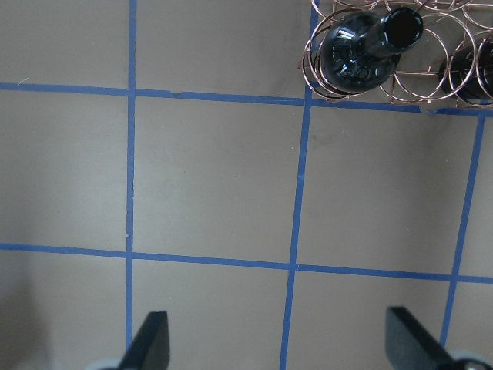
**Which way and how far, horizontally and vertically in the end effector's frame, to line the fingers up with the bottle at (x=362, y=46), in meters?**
Right: 0.078 m, up: 0.156 m.

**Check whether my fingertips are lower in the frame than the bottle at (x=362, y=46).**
Yes.

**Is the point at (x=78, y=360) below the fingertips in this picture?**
Yes.

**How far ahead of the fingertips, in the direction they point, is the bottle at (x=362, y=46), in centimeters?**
~13.6 cm.

